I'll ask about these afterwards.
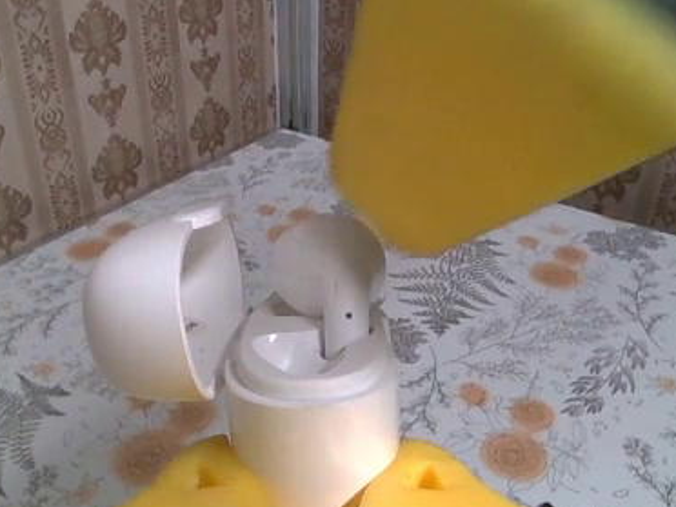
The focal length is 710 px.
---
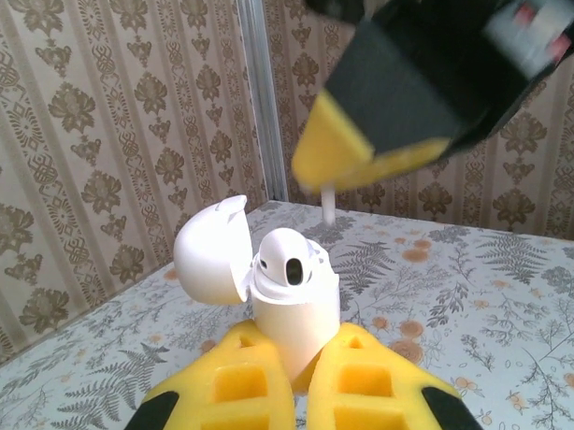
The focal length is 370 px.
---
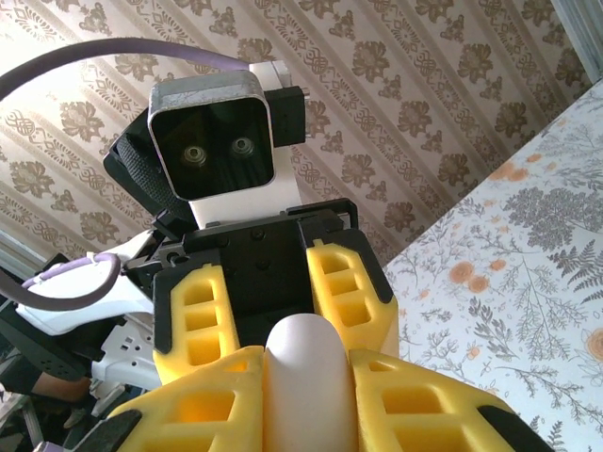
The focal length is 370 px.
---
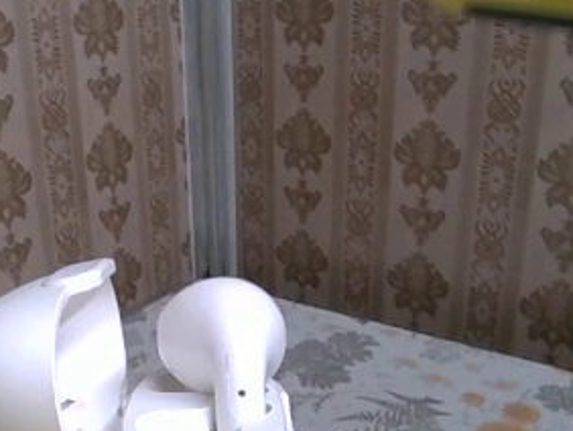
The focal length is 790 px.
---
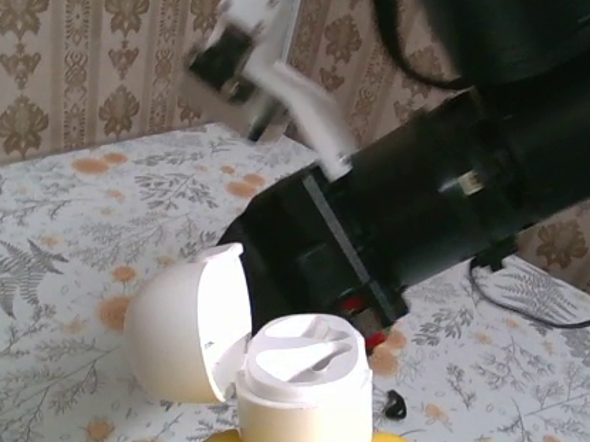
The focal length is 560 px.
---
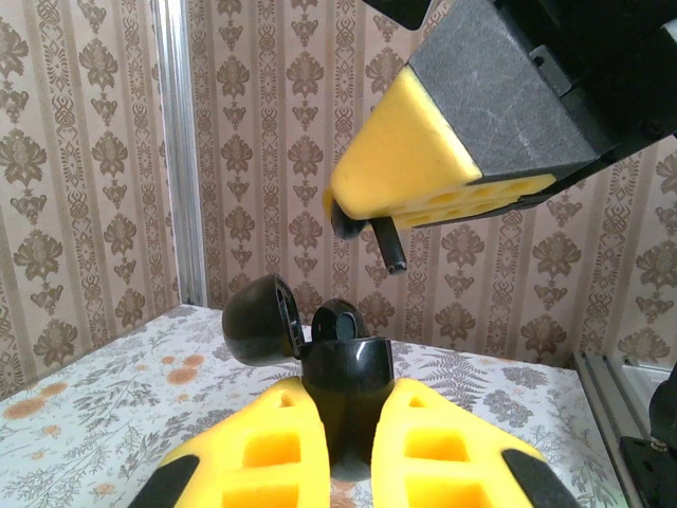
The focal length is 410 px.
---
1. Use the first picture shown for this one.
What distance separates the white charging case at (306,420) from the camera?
7.6 cm
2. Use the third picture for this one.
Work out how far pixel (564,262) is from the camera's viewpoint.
45.4 cm
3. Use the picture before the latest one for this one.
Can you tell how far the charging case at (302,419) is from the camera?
7.3 cm
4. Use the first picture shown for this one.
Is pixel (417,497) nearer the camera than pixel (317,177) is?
yes
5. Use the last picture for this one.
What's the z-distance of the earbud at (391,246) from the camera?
11.4 cm
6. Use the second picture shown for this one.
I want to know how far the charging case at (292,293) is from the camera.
7.5 cm
